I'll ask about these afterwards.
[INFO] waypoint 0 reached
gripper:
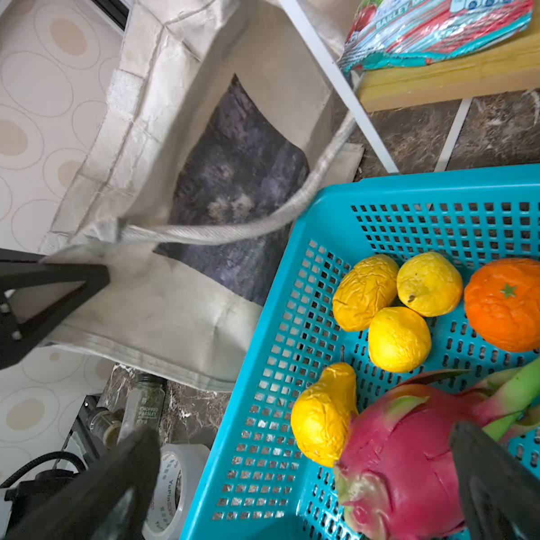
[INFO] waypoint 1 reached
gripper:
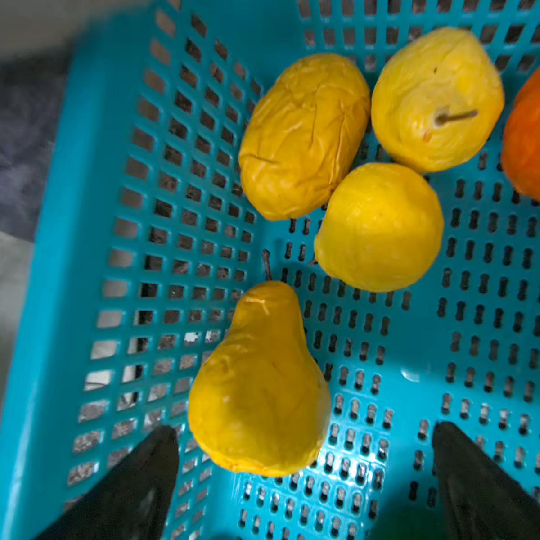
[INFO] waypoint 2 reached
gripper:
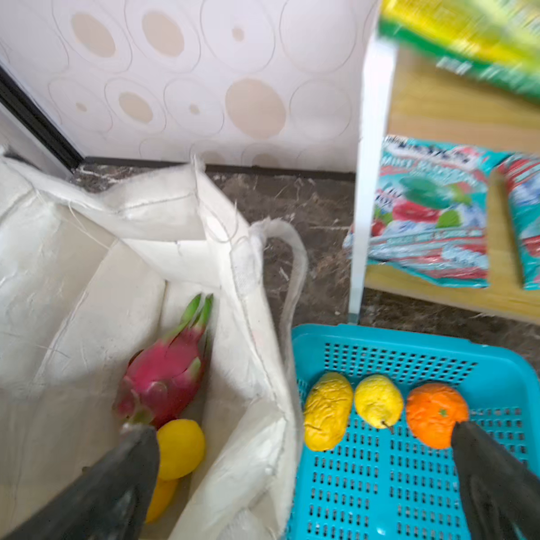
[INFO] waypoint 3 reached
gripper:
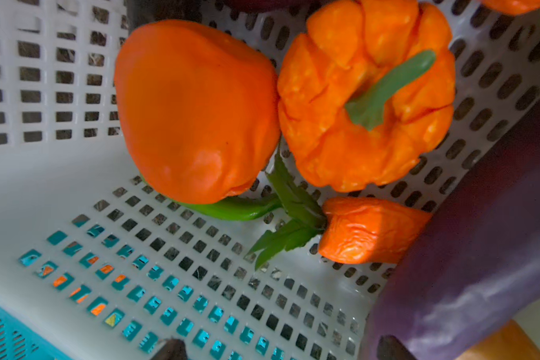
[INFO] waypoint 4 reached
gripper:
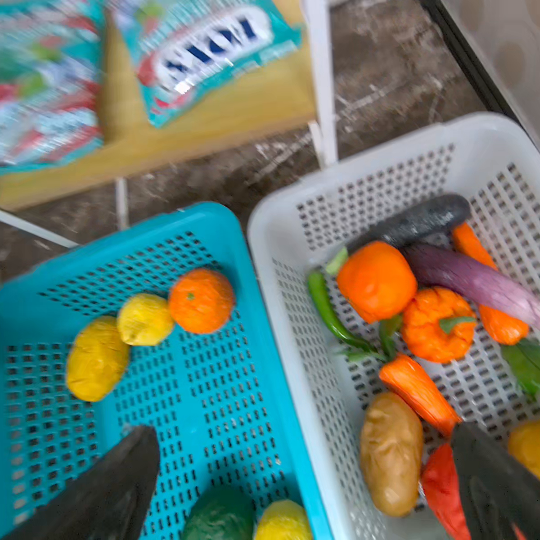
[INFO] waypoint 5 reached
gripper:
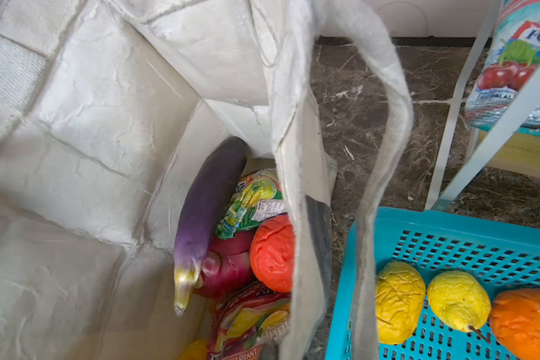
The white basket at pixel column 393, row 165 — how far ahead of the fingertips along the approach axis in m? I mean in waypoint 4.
0.234

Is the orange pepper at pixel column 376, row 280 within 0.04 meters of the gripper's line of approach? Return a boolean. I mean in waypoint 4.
false

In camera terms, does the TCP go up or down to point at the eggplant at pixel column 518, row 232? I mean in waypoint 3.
up

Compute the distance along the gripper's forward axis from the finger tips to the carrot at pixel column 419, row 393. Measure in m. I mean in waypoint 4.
0.144

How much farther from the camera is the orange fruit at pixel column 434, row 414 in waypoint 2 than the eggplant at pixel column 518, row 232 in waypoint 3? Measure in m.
0.244

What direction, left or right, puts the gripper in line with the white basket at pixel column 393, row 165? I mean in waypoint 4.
right

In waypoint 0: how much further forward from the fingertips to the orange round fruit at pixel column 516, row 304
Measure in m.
0.115

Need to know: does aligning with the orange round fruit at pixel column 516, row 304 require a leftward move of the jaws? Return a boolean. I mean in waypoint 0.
false

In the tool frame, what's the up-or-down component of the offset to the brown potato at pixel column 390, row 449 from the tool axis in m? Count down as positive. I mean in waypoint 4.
+0.153

